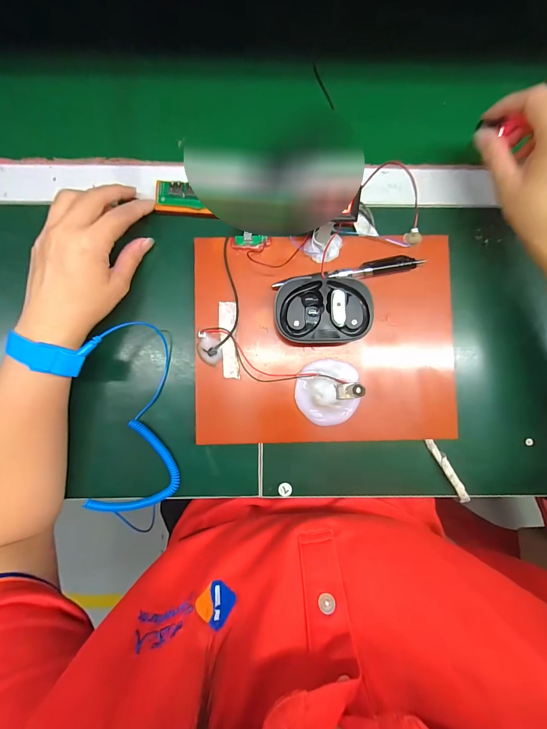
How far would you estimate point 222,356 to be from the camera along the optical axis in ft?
1.02

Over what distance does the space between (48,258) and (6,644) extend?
269 millimetres

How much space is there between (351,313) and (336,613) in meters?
0.23

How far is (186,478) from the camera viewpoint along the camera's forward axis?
31.8cm

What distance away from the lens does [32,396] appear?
27.4 cm

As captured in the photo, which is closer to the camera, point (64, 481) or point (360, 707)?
point (360, 707)

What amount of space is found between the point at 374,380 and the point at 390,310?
0.07 metres

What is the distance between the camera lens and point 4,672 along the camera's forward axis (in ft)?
0.61

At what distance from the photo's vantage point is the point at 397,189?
0.34 metres

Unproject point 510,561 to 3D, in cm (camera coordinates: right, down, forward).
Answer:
(20.4, 16.9, 27.6)

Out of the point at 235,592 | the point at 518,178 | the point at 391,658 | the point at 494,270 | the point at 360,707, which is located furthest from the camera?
the point at 494,270

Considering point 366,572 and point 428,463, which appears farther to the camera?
point 428,463

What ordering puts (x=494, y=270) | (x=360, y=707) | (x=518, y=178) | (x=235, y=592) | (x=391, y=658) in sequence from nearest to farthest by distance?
(x=360, y=707)
(x=391, y=658)
(x=235, y=592)
(x=518, y=178)
(x=494, y=270)

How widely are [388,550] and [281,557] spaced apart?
8.2cm

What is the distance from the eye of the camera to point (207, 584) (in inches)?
9.22

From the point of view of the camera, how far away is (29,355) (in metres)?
0.26

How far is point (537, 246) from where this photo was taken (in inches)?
10.78

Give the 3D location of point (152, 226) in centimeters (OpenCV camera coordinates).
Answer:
(-12.3, -14.0, 32.5)

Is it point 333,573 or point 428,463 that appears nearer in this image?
point 333,573

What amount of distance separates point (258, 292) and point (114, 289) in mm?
133

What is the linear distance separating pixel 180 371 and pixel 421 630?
274 mm

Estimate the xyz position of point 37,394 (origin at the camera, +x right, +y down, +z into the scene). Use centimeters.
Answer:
(-20.3, 2.6, 27.6)

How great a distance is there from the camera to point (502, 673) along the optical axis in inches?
6.68
